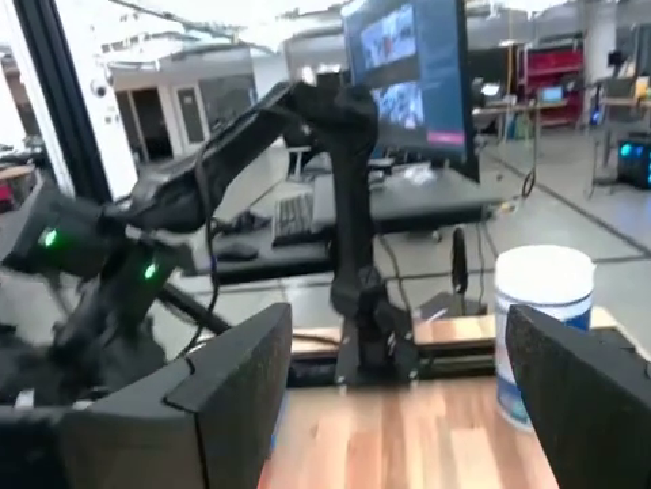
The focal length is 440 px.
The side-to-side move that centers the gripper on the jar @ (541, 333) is 3 cm right.
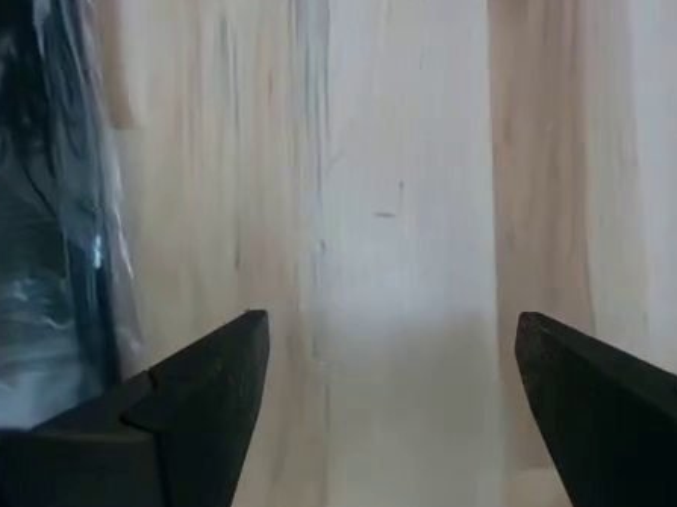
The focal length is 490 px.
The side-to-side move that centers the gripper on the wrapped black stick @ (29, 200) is 8 cm left.
